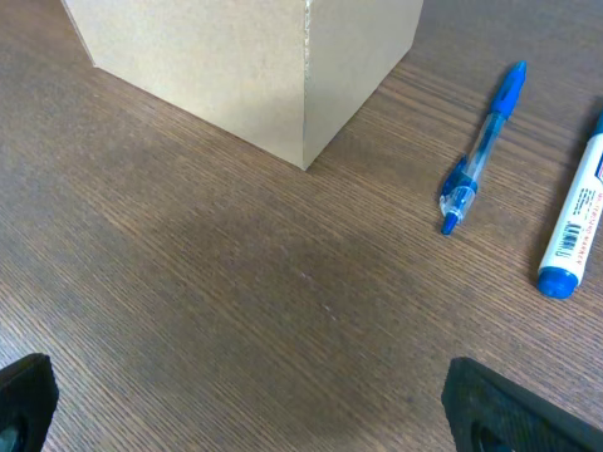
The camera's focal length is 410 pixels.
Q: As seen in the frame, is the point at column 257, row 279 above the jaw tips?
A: yes
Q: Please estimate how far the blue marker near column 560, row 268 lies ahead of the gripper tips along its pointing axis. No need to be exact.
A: 83 millimeters
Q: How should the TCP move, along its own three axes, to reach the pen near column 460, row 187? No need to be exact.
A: right by 109 millimeters, then up by 0 millimeters, then forward by 131 millimeters
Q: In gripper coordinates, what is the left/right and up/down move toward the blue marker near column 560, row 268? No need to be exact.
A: right by 136 millimeters, then down by 20 millimeters
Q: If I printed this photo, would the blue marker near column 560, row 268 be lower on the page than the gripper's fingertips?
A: no
